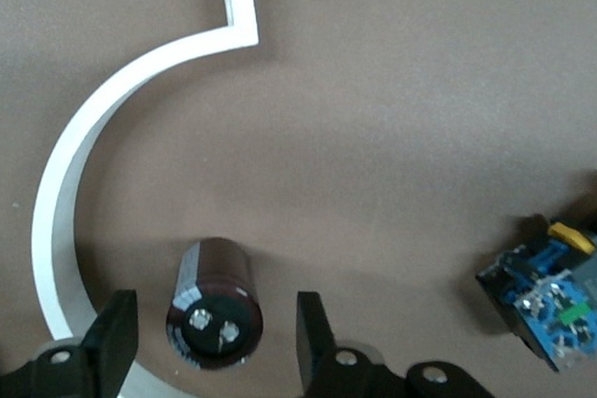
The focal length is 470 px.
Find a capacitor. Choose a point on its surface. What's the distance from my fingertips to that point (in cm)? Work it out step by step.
Where the fingertips would meet: at (215, 332), depth ≈ 16.4 cm
Capacitor: at (215, 318), depth ≈ 14.2 cm
Forward = object depth − fingertip depth = 14.2 − 16.4 = -2.2 cm
Right of the fingertips ≈ 0.1 cm
Down from the fingertips ≈ -1.2 cm
Straight-line distance = √(forward² + right² + down²) = √((-2.2)² + 0.1² + (-1.2)²) = 2.5 cm
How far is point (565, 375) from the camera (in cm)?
20.3
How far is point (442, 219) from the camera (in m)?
0.191
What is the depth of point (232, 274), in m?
0.152
